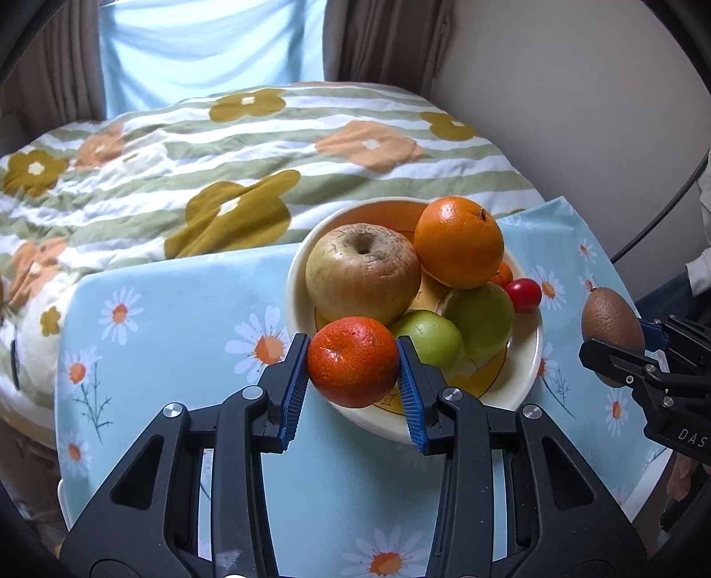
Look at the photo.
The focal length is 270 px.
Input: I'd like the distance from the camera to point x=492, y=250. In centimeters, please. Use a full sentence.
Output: Measured from the camera, point x=492, y=250 is 14.5 cm away.
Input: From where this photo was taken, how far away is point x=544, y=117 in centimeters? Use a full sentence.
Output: Seen from the camera, point x=544, y=117 lies at a depth of 66.7 cm.
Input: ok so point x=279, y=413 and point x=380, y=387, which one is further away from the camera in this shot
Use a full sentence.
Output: Between point x=279, y=413 and point x=380, y=387, the object deeper in the scene is point x=380, y=387.
